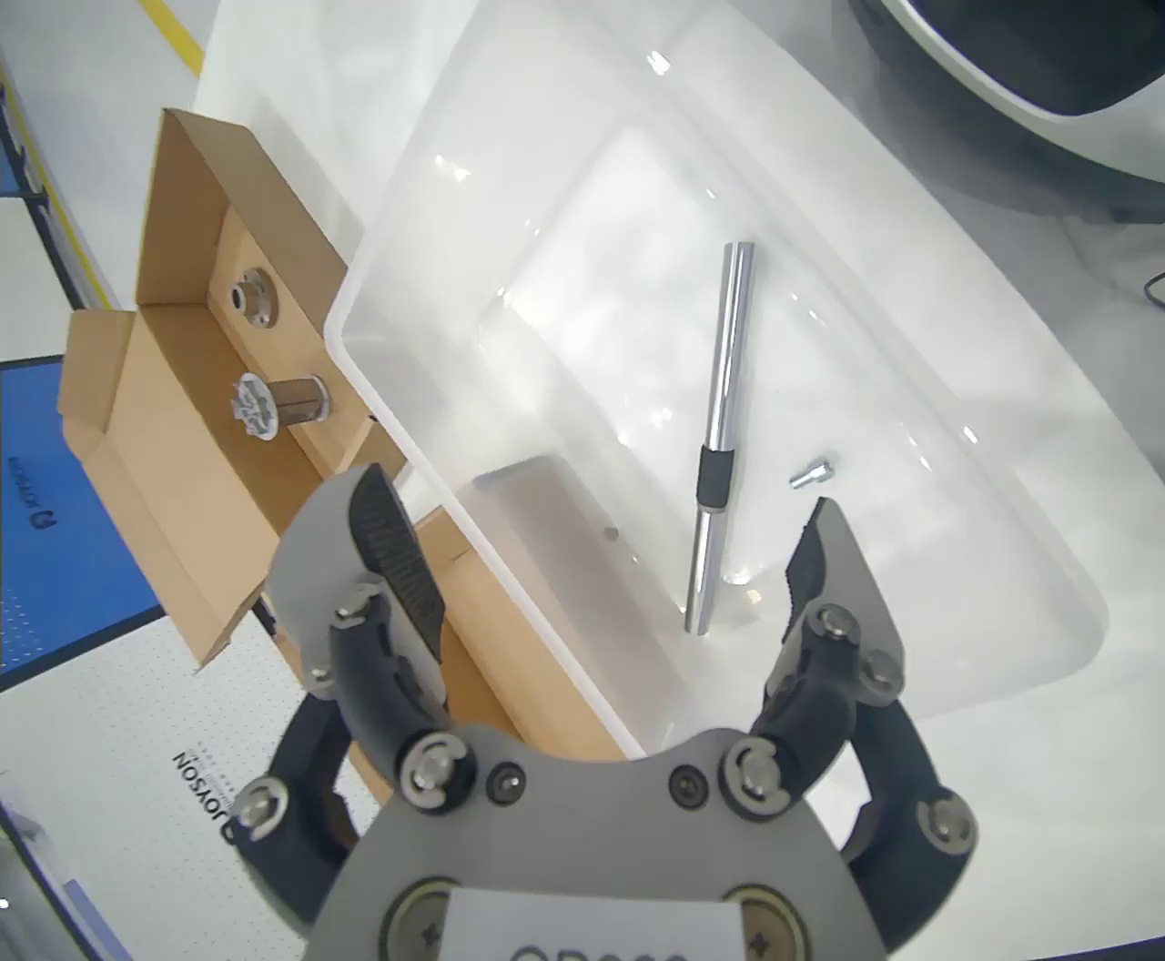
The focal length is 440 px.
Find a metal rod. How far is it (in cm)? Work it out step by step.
Position in the image: (714, 481)
Edges: (698, 634), (740, 241)
Size in pixels = sqrt((740 - 698)^2 + (634 - 241)^2) = 395 px
True size ≈ 22.5 cm
Depth = focal length * true size / size in pixels = 440 * 22.5 / 395 = 25.1 cm
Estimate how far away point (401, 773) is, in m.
0.061
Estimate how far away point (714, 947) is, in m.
0.044
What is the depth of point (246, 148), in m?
0.326
